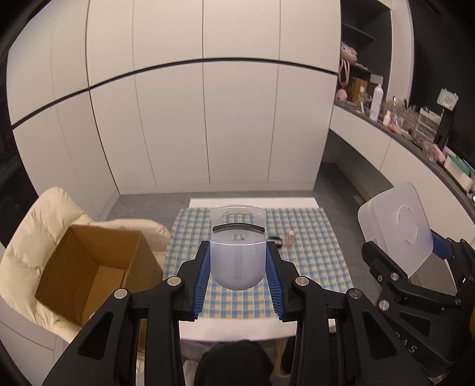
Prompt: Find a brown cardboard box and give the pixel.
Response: (92, 267)

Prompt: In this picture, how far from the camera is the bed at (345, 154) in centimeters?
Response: not in frame

